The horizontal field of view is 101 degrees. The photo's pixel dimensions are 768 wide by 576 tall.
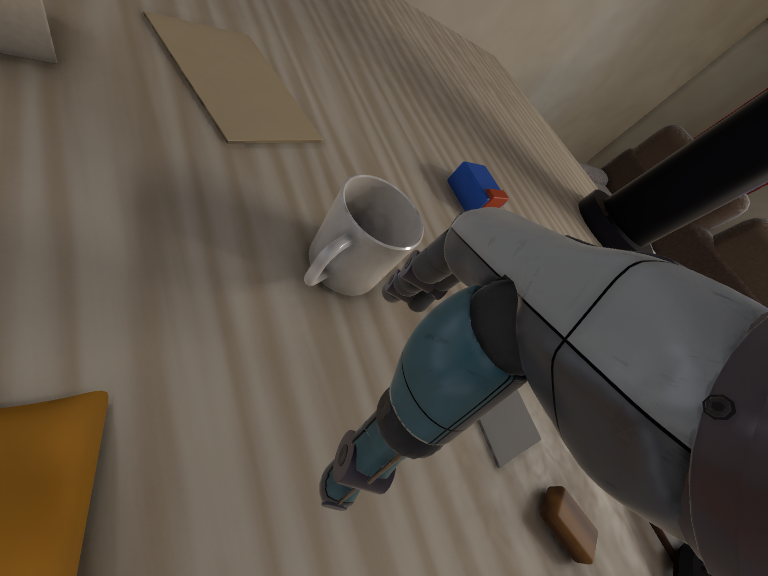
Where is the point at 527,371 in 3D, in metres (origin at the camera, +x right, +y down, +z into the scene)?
(0.038, 0.022, 0.084)

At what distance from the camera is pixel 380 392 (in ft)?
1.015

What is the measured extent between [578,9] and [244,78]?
9.335 ft

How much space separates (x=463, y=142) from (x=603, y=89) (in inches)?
136.65

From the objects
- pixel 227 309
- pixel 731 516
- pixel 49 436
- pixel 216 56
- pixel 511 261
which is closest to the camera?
pixel 731 516

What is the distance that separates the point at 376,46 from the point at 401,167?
0.433 meters

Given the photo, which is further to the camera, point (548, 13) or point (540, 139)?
point (548, 13)

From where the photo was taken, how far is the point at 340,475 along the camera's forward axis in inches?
5.56

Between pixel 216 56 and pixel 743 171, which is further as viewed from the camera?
pixel 743 171

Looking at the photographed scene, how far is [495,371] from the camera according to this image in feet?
0.304

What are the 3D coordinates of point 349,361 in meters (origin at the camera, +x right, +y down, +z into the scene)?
(-0.034, 0.072, 0.309)

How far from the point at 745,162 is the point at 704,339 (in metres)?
1.033

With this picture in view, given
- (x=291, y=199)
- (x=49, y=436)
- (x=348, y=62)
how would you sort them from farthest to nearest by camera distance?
(x=348, y=62) → (x=291, y=199) → (x=49, y=436)

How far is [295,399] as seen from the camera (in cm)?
26.5

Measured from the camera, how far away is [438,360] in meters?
0.100

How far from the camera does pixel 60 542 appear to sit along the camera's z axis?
15.9 centimetres

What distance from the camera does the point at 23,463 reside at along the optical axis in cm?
16.2

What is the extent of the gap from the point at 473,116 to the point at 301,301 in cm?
81.0

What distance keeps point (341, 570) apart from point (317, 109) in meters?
0.557

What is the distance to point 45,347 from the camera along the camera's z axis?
0.203 m

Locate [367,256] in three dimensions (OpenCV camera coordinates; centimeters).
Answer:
(-1.5, -2.9, 28.5)

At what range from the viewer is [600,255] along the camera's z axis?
78 millimetres
